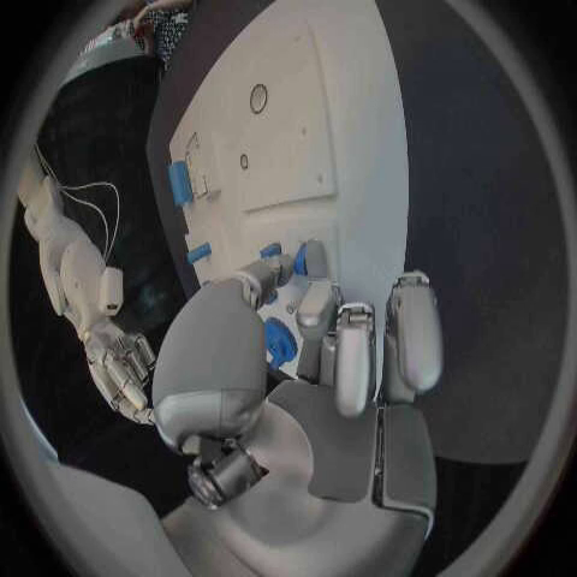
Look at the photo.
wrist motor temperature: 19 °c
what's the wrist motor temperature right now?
19 °c
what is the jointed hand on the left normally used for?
grasping and handling objects
What's the camera depth reading for the peg @ (308, 256)? Round it. Tell me briefly.
The camera is 5in from the peg @ (308, 256).
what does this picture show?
a wrist camera view of a grey robot hand over a white board with blue pieces, with a second robot hand nearby.
Tell me the distance from the camera to the spot at (289, 230). Round it. Tell me briefly.
Depth: 6in.
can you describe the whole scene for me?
a grey robotic hand is reaching over a white board that has several blue parts on it. another, paler robot arm and hand is off to the left against a dark background. part of a person in patterned clothing shows at the top left, and the round lens edge darkens the corners.
What's the distance to the spot at (351, 253) from the camera position? Round it. Tell me briefly.
5in from the camera.
how far away is the spot at (226, 123) from the camera in this shot
Round it. Tell me briefly.
The spot at (226, 123) sits about 5in away.
